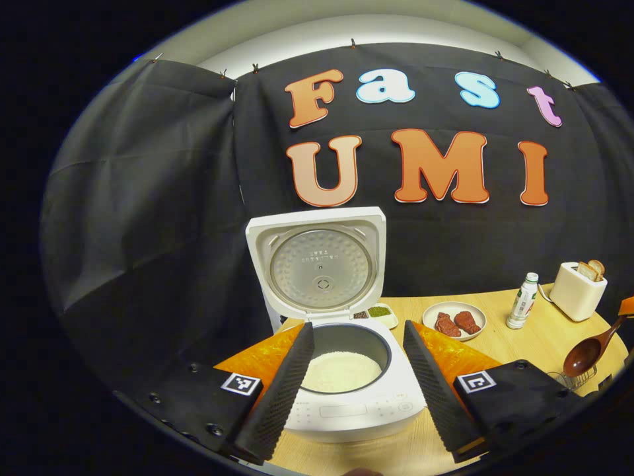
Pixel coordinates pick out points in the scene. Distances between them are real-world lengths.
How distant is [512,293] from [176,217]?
1.354 meters

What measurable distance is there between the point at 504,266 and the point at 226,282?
120.3 cm

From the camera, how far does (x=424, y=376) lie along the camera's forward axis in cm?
7.7

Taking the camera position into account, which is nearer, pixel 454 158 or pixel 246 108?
pixel 454 158

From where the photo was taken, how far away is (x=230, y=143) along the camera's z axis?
3.114ft

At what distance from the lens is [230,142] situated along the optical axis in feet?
3.094

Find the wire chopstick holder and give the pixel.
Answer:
[574,380]

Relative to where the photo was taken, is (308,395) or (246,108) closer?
(308,395)

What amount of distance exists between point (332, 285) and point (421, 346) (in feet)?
1.038

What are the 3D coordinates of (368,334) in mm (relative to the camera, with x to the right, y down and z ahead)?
(98, 223, 380)

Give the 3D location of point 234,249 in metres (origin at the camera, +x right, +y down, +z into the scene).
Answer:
(-0.406, 0.061, 0.974)

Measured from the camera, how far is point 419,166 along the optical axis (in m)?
0.652

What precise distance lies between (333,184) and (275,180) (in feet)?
1.060

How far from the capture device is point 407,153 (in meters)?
0.659

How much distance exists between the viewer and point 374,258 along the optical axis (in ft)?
1.214

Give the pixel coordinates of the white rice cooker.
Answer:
(354, 404)

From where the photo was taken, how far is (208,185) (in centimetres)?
83.0

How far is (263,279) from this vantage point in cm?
39.9

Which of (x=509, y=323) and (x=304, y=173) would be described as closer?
(x=509, y=323)
